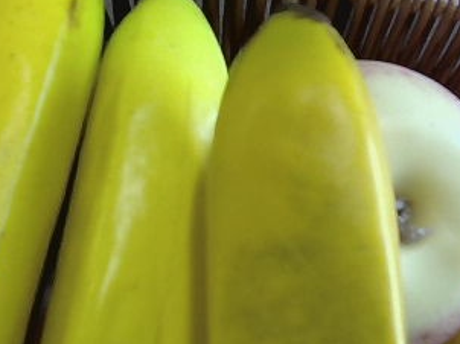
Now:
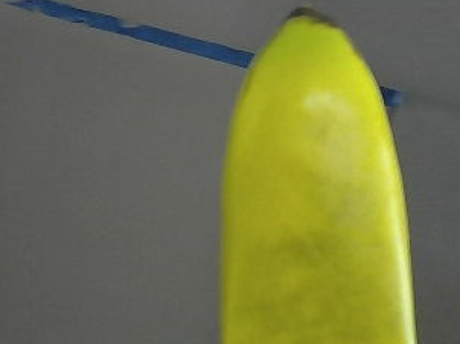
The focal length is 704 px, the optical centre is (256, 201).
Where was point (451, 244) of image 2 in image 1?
out of view
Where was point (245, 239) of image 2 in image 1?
moved
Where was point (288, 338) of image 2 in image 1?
moved
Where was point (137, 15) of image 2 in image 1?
out of view
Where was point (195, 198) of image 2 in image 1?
out of view
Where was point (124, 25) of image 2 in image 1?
out of view
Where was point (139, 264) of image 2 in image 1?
out of view
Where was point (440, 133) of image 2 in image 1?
out of view
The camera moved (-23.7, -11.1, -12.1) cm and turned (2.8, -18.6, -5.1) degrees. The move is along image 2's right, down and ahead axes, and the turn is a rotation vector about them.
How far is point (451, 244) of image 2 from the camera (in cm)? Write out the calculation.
Same point in image 1: out of view, so can't triangulate
Depth ≈ 40.0 cm
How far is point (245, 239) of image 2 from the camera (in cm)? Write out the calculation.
Same point in image 1: it moved, so can't triangulate
Depth ≈ 12.3 cm
